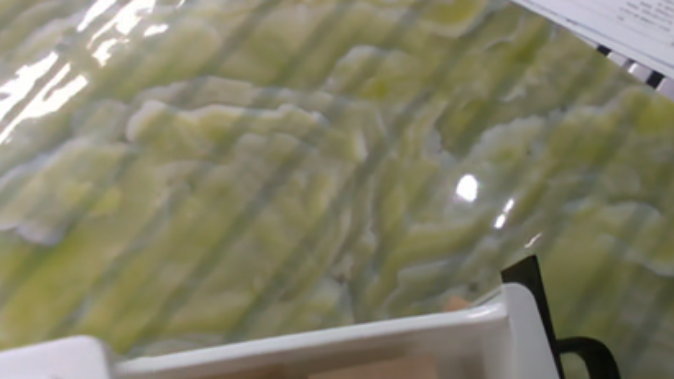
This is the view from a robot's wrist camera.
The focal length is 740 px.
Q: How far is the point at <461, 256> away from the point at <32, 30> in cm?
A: 30.5 centimetres.
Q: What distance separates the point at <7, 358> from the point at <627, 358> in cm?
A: 34.6 centimetres.
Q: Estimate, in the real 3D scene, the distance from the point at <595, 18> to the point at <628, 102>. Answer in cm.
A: 6.5 centimetres.
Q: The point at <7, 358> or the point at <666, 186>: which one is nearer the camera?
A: The point at <7, 358>.
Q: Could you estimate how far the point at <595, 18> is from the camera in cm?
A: 50.6 centimetres.
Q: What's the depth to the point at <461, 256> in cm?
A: 45.3 centimetres.
